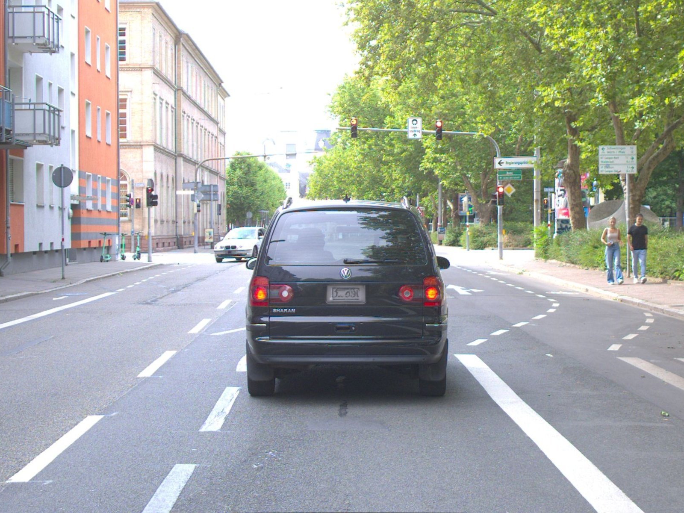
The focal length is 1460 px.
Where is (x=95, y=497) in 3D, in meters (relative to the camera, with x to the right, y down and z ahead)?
(-1.38, 1.34, 8.17)

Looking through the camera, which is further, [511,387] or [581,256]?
[581,256]

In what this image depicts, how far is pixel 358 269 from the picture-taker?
11.9 meters

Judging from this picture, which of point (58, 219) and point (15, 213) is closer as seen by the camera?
point (15, 213)

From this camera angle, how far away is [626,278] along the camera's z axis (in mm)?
36144

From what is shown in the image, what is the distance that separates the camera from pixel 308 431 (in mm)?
10782

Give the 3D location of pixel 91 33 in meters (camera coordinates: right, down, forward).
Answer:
(-9.18, -8.10, 53.62)

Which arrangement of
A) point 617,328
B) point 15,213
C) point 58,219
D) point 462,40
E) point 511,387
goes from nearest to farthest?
point 511,387, point 617,328, point 15,213, point 58,219, point 462,40

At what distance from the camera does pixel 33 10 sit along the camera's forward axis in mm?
43783

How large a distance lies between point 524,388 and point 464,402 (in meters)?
1.34

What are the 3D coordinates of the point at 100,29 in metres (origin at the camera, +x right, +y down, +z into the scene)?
(-9.26, -8.64, 56.16)

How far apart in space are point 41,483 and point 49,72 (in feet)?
126

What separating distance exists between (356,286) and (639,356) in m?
6.53

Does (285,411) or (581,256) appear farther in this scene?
(581,256)

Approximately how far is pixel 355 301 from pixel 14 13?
3125 cm

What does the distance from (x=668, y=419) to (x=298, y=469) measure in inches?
152

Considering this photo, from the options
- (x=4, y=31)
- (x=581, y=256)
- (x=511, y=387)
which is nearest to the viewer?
(x=511, y=387)

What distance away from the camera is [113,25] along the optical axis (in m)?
58.4

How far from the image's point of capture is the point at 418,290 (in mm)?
11886

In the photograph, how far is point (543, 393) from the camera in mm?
13307

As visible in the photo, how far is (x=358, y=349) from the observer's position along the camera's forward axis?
38.9 feet

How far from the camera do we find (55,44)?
4205cm

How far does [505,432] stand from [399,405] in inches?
62.6
